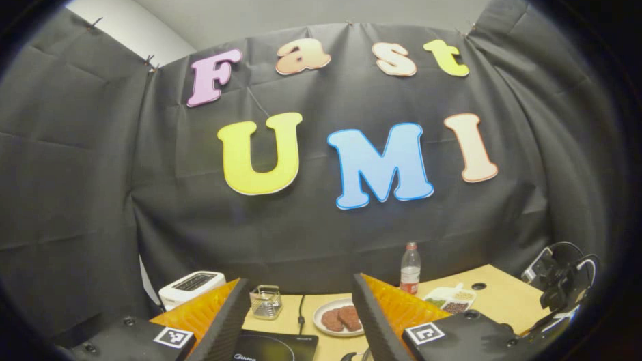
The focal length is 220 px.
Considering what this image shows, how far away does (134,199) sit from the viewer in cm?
77.9

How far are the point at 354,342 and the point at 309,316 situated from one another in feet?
0.642

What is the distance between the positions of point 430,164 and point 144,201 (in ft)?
4.093

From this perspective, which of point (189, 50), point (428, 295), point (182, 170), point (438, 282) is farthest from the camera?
point (189, 50)

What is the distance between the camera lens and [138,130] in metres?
0.864

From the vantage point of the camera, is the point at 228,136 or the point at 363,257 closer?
the point at 363,257

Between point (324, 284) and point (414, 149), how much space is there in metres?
0.659

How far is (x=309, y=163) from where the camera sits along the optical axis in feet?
2.579

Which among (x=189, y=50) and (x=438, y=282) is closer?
(x=438, y=282)

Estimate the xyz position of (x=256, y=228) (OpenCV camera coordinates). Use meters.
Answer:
(-0.233, 0.203, 0.755)

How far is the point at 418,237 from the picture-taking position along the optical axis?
2.295 feet

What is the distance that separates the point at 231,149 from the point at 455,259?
100.9cm

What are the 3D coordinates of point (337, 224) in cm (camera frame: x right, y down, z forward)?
(5.8, 17.1, 74.2)

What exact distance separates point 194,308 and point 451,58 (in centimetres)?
142.2

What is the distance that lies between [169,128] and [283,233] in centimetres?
80.5

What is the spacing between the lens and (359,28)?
3.196 feet

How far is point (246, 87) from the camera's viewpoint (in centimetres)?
89.5

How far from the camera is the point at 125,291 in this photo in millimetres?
526

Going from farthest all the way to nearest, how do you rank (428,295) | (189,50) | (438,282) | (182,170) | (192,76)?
(189,50) > (192,76) > (182,170) > (438,282) > (428,295)

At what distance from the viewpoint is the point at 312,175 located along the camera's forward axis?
777 millimetres

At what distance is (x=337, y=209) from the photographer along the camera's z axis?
750 mm

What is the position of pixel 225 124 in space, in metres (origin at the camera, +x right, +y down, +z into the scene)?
(-0.407, -0.278, 0.847)

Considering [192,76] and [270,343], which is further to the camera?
[192,76]
